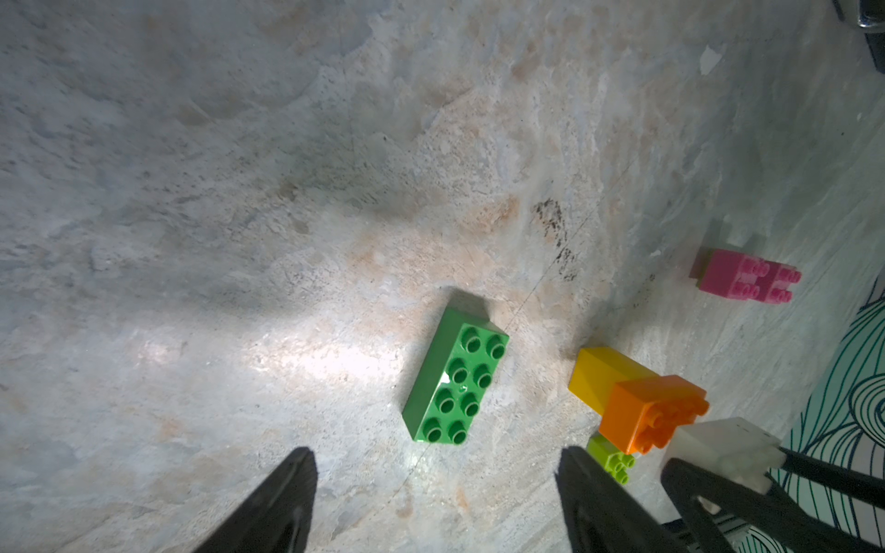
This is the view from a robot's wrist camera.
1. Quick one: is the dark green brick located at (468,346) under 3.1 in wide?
yep
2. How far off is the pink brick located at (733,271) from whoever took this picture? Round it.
9 in
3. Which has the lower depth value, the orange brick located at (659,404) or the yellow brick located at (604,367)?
the orange brick
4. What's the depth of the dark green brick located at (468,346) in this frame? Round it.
6 in
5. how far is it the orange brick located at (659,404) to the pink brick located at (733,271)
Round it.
5 in
